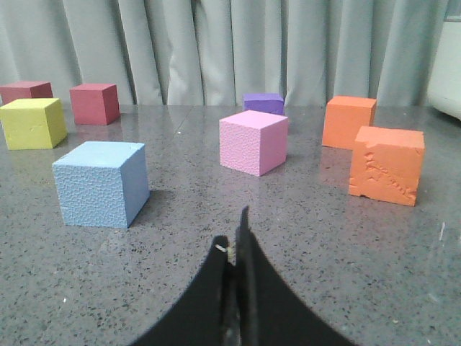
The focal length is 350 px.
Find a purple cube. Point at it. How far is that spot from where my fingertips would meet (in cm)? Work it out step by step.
Where the fingertips would meet: at (237, 262), depth ≈ 11.7 cm
Purple cube: at (261, 102), depth ≈ 53.8 cm
Ahead = object depth - fingertip depth = 53.8 - 11.7 = 42.1 cm
Right of the fingertips ≈ 4.8 cm
Down from the fingertips ≈ -12.6 cm
Total distance = √(ahead² + right² + down²) = √(42.1² + 4.8² + (-12.6)²) = 44.2 cm
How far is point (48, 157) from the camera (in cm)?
48.0
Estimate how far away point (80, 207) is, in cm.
31.6
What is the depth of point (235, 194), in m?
0.377
